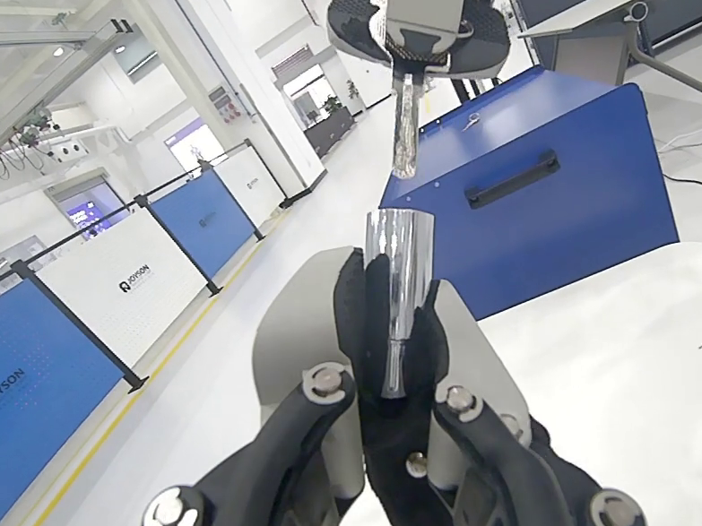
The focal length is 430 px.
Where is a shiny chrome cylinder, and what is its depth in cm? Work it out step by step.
Position in the image: (397, 234)
Edges: (398, 209), (398, 397)
Size in the image = 397 − 209 = 188 px
Physical size ≈ 5.1 cm
Depth = focal length × physical size / size in the image = 430 × 5.1 / 188 = 11.7 cm
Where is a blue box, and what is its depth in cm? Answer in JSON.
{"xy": [541, 185], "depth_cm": 63.5}
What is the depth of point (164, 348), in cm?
359.8
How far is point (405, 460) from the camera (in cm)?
11.0
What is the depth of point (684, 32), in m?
3.645
